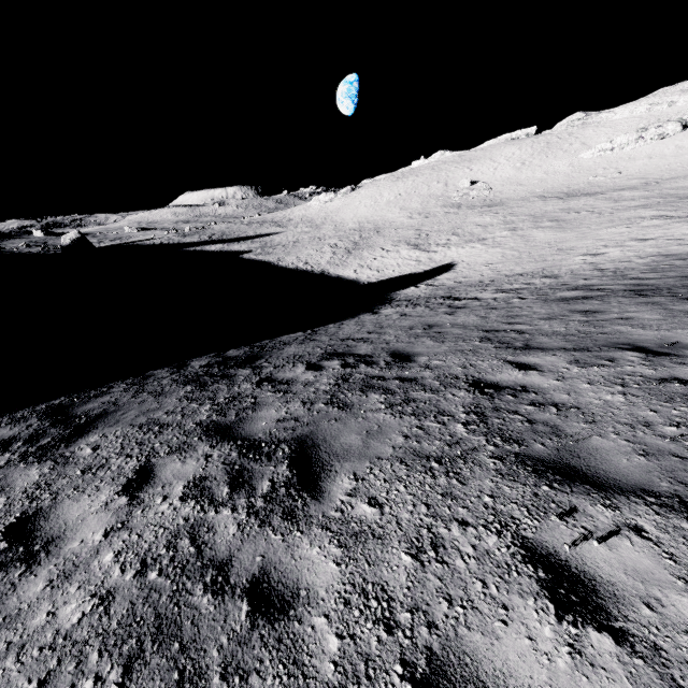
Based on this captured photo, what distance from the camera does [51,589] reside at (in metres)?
2.69

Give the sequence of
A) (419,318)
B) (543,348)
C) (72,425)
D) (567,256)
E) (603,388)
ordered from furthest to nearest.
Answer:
1. (567,256)
2. (419,318)
3. (543,348)
4. (72,425)
5. (603,388)

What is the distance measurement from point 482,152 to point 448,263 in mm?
53795

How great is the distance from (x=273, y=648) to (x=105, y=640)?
115cm

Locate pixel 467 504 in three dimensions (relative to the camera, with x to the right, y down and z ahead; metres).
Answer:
(1.04, 1.36, 2.92)

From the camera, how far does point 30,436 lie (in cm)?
548

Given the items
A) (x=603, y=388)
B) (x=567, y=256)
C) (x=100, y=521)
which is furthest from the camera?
(x=567, y=256)

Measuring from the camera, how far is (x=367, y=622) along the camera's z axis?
7.16 ft

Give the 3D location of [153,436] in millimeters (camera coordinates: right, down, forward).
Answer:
(-2721, 1326, 4906)

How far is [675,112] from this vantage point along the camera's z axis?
54.8 m

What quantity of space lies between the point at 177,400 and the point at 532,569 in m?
6.03

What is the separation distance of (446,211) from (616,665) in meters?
59.2

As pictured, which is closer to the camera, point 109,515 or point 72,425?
point 109,515

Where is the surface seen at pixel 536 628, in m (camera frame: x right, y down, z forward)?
(1.13, 1.66, 2.01)

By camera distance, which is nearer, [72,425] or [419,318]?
[72,425]

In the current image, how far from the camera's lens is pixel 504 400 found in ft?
15.6

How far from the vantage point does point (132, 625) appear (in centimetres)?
235

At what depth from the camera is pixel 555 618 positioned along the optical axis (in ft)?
6.69

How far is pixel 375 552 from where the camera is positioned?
2.64 m

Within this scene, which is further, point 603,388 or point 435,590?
point 603,388

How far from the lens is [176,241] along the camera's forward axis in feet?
231

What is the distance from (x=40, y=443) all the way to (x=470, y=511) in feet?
20.2

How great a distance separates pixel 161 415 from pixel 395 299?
63.3 ft
